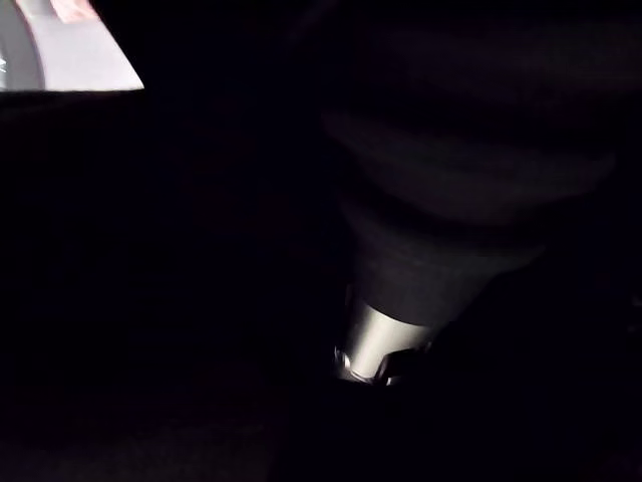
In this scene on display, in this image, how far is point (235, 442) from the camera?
7.6 cm

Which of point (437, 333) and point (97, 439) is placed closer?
point (97, 439)

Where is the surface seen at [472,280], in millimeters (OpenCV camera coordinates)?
(55, 12, 116)

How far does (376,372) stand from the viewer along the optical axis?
145 millimetres

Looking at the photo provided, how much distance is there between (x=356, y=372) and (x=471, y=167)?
0.116m

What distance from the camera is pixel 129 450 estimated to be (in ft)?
0.238

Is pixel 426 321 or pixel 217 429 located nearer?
pixel 217 429

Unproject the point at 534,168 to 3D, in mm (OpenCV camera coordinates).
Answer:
(53, -21, 79)

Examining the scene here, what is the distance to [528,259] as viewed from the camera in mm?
93

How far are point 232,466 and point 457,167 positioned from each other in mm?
94

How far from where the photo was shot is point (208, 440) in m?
0.075

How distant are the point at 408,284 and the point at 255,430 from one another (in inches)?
3.10

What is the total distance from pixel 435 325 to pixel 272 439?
9.2 centimetres

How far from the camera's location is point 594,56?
0.084 metres

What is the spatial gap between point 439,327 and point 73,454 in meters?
0.132

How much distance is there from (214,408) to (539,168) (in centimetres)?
10.7

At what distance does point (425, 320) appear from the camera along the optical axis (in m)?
0.145

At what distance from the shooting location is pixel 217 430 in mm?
77

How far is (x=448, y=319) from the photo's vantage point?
5.39 inches

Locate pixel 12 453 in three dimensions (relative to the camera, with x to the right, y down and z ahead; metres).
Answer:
(-0.099, 0.064, 0.092)

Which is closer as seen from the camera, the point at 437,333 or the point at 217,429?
the point at 217,429
